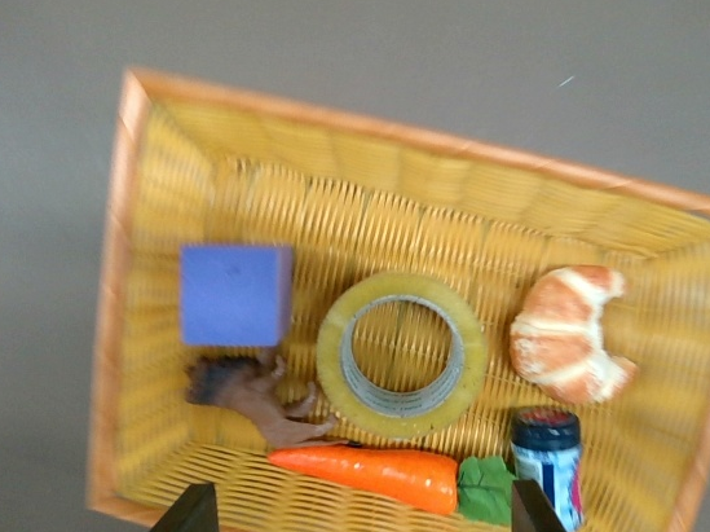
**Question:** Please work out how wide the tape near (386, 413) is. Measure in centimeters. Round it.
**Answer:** My estimate is 11 cm.

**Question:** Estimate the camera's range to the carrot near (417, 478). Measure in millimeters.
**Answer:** 353 mm.

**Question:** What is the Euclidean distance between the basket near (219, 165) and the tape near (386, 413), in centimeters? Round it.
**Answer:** They're about 21 cm apart.

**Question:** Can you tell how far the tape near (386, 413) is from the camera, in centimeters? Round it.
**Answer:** Around 33 cm.

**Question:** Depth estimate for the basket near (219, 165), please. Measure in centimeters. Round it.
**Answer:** Estimated at 35 cm.

